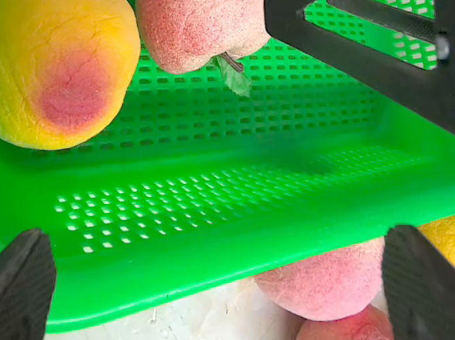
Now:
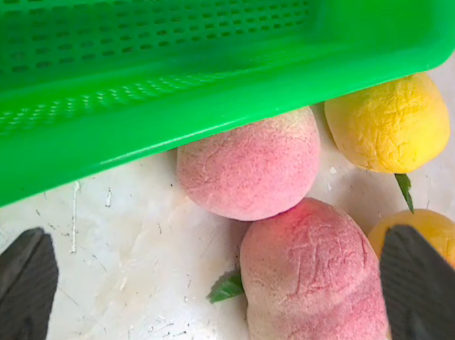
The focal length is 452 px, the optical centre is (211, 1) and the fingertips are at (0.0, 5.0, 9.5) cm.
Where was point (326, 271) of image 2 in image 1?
out of view
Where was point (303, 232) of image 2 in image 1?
out of view
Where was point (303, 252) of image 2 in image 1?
out of view
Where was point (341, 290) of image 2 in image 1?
out of view
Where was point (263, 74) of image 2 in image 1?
[342, 193]
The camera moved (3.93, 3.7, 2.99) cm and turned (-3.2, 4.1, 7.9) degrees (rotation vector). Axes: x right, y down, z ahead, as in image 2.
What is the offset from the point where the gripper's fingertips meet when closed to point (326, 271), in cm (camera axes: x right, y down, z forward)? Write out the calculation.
In image 1: out of view, so can't triangulate
Depth by eye ≈ 21.8 cm
Right of the camera ≈ 5.6 cm
Down from the camera ≈ 12.3 cm
From the fingertips = (right, down, depth) − fingertips = (5.6, 12.3, 21.8) − (0.0, 5.0, 9.5) = (5.6, 7.3, 12.3) cm
Between the fingers? no
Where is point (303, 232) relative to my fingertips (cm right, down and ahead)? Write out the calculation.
In image 1: out of view, so can't triangulate
Depth by eye ≈ 23.1 cm
Right of the camera ≈ 4.7 cm
Down from the camera ≈ 11.1 cm
From the fingertips = (right, down, depth) − fingertips = (4.7, 11.1, 23.1) − (0.0, 5.0, 9.5) = (4.7, 6.1, 13.6) cm
Between the fingers? no
